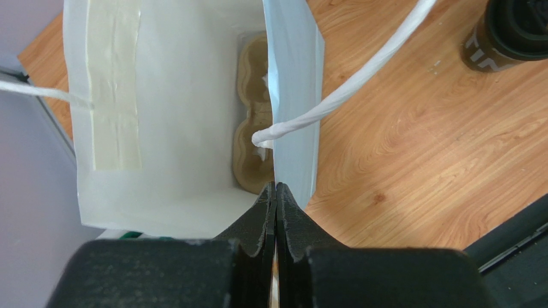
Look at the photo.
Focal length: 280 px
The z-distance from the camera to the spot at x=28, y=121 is 50.8 centimetres.
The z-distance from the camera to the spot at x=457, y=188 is 36.4 centimetres.
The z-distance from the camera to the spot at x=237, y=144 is 40.2 centimetres.
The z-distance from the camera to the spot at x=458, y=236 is 36.1 centimetres.
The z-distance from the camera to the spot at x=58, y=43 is 49.5 centimetres.
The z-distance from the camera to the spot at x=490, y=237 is 35.6 centimetres.
